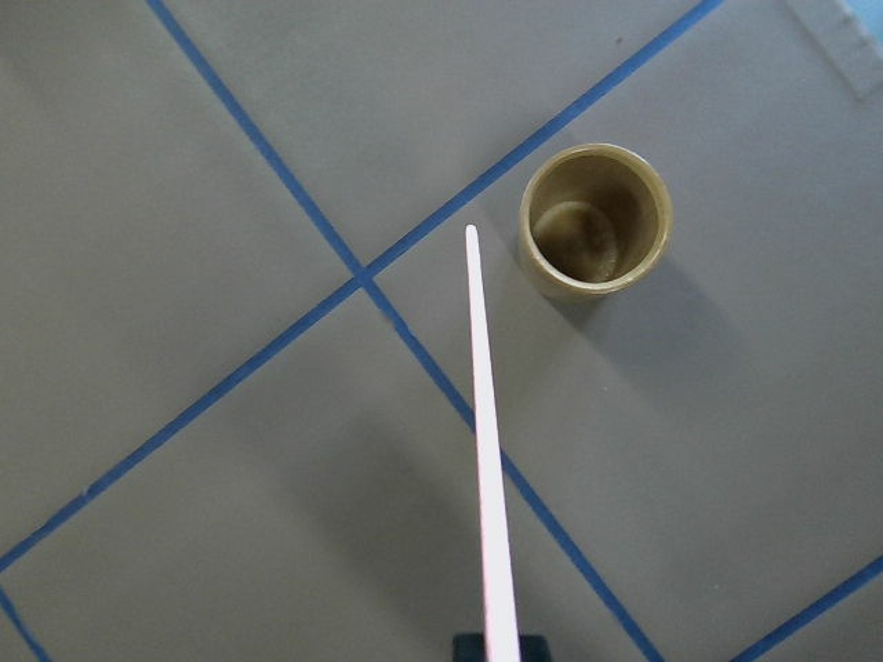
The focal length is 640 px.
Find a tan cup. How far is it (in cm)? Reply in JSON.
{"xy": [596, 206], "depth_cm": 46.8}
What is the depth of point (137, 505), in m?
0.510
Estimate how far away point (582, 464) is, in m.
0.478
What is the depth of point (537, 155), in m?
0.481
